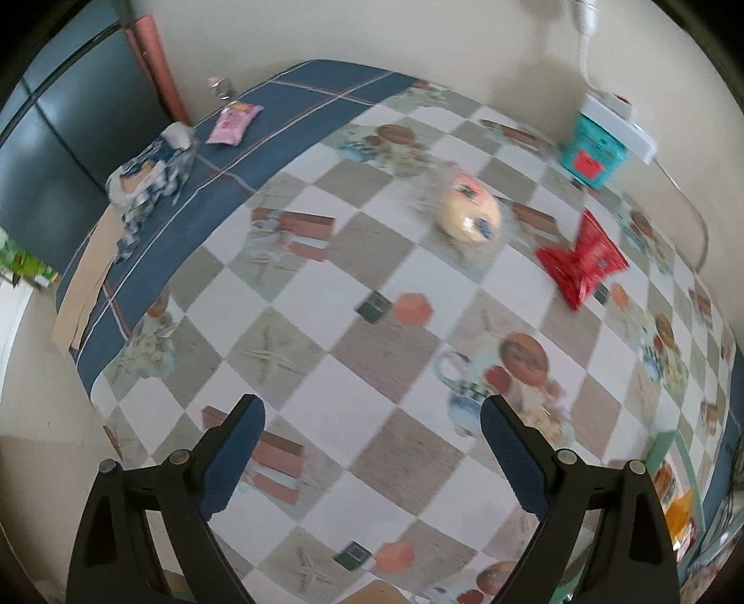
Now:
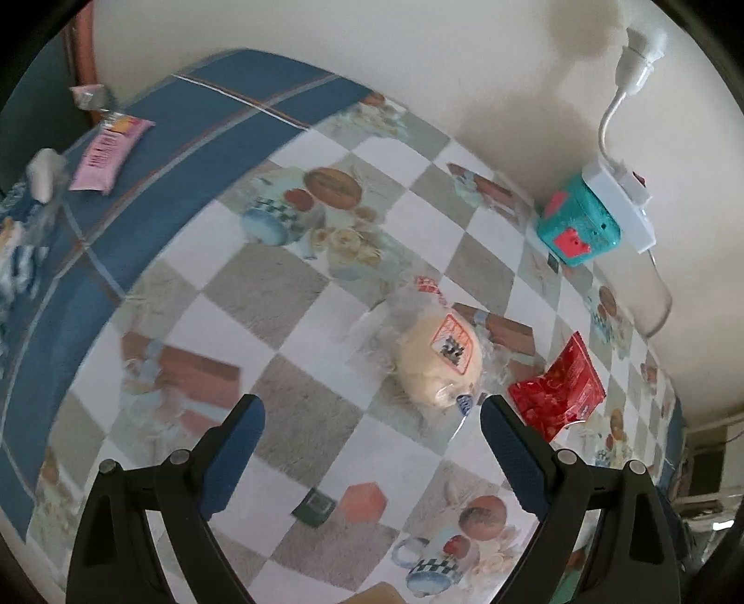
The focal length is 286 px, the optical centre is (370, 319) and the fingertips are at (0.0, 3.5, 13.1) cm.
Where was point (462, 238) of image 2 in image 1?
[491, 160]
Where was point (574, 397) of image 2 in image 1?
[590, 251]
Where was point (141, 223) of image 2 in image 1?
[266, 156]
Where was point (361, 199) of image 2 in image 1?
[414, 139]
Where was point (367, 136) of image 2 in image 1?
[417, 106]
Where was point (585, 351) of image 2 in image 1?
[599, 225]
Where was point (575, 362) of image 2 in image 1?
[587, 228]
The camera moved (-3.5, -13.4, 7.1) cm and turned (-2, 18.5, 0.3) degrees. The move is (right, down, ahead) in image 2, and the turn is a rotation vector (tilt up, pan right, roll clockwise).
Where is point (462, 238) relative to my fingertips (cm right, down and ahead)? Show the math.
In image 1: (491, 160)
Lens distortion: too large to triangulate
Depth ≈ 24.4 cm
Right of the camera ≈ 8.4 cm
Down from the camera ≈ -7.4 cm
Offset = (right, down, depth) - fingertips = (8.4, -7.4, 24.4) - (0.0, 3.5, 13.1) = (8.4, -10.9, 11.3) cm
Would the fingertips close on that exact spot? no
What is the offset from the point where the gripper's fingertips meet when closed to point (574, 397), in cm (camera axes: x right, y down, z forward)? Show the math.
In image 1: (590, 251)
Lens distortion: too large to triangulate
Depth ≈ 17.7 cm
Right of the camera ≈ 16.1 cm
Down from the camera ≈ 6.1 cm
Offset = (right, down, depth) - fingertips = (16.1, 6.1, 17.7) - (0.0, 3.5, 13.1) = (16.1, 2.6, 4.6) cm
Would the fingertips close on that exact spot? no
